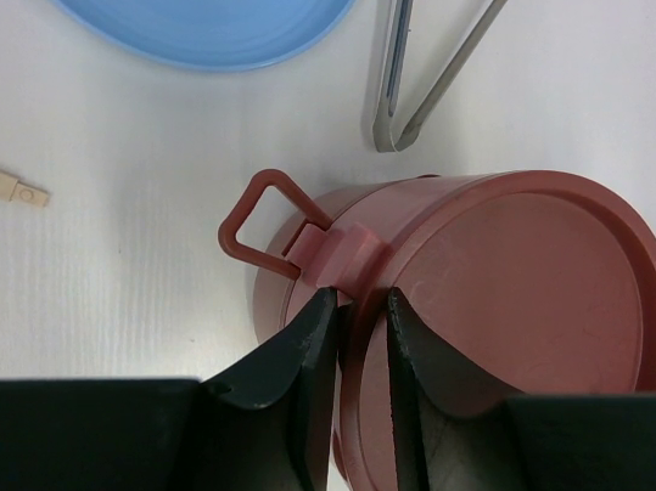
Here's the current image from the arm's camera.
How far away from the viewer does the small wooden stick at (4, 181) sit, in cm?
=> 24.5 centimeters
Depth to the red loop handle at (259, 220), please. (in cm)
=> 29.3 centimeters
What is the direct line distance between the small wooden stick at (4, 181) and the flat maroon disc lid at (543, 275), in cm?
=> 25.8 centimeters
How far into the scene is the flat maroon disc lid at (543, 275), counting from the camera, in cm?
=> 17.8 centimeters
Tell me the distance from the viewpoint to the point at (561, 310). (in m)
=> 0.182 meters
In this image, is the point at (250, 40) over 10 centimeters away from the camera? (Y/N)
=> Y
